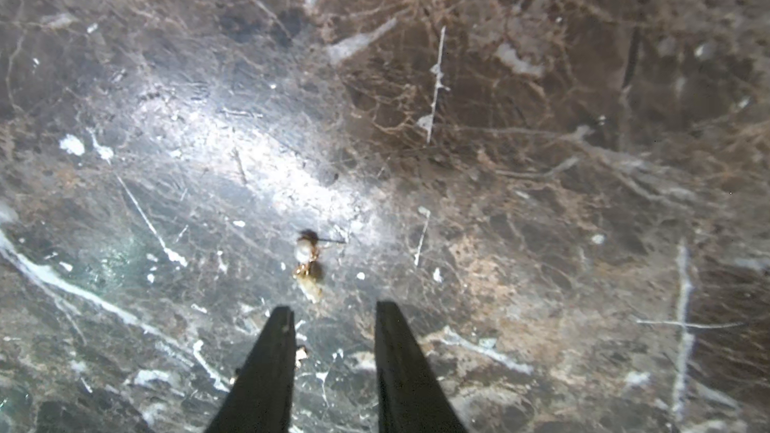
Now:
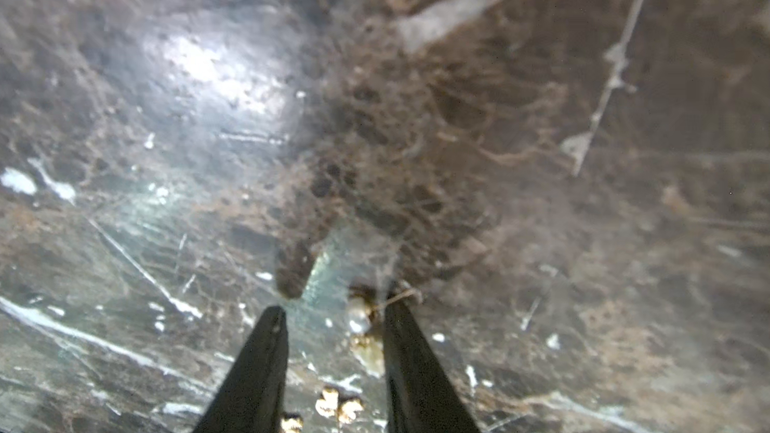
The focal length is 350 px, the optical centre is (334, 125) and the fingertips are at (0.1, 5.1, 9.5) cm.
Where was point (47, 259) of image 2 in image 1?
[74, 214]
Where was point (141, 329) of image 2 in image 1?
[134, 283]
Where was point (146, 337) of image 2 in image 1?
[137, 290]
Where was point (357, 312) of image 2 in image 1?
[303, 255]
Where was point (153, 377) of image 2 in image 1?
[133, 337]
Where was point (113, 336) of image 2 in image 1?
[108, 291]
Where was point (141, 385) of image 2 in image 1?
[120, 349]
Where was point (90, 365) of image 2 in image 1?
[79, 328]
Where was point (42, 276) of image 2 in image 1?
[64, 231]
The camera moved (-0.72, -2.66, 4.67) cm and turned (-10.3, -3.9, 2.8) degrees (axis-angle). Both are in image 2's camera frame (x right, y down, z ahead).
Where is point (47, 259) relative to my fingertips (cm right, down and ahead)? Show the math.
In image 1: (74, 214)
Lens distortion: small
With the camera's turn undone = (74, 214) rotated by (10.3, 3.9, -2.8) degrees = (119, 158)
Disparity in y = 158 - 259 = -101 px
Pixels from centre = 158 - 125 = 33 px
Depth = (focal length * move down - pixels from centre * move ahead) / disparity = (350 * (-2.66) - 33 * 4.67) / (-101) = (-931 - 154.11) / (-101) = -1085.11 / (-101) = 10.7 cm
Right of the camera ~ -8.8 cm
Down from the camera ~ 3.9 cm
From the fingertips = (right, down, depth) - fingertips = (-8.8, 3.9, 10.7) - (0.1, 5.1, 9.5) = (-8.9, -1.2, 1.2) cm
Between the fingers? no
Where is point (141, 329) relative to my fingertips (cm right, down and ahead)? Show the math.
In image 1: (134, 283)
Lens distortion: small
With the camera's turn undone = (134, 283) rotated by (10.3, 3.9, -2.8) degrees = (181, 216)
Disparity in y = 216 - 329 = -113 px
Pixels from centre = 216 - 125 = 91 px
Depth = (focal length * move down - pixels from centre * move ahead) / disparity = (350 * (-2.66) - 91 * 4.67) / (-113) = (-931 - 424.97) / (-113) = -1355.97 / (-113) = 12.0 cm
Right of the camera ~ -6.7 cm
Down from the camera ~ 6.6 cm
From the fingertips = (right, down, depth) - fingertips = (-6.7, 6.6, 12.0) - (0.1, 5.1, 9.5) = (-6.8, 1.5, 2.5) cm
Between the fingers? no
